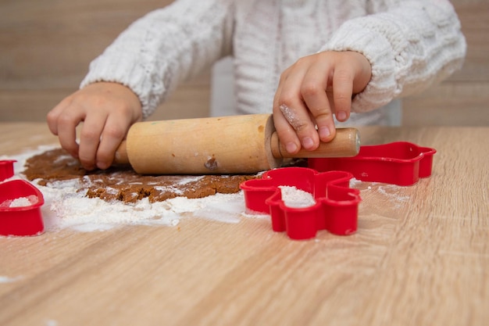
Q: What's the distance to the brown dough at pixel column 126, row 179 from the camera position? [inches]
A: 24.5
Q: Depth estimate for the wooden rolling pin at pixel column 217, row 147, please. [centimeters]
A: 59.7
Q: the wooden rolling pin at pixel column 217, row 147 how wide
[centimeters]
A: 4.3
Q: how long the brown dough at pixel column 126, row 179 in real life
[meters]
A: 0.184
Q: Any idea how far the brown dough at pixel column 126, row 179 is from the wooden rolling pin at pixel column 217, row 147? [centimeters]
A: 8.4
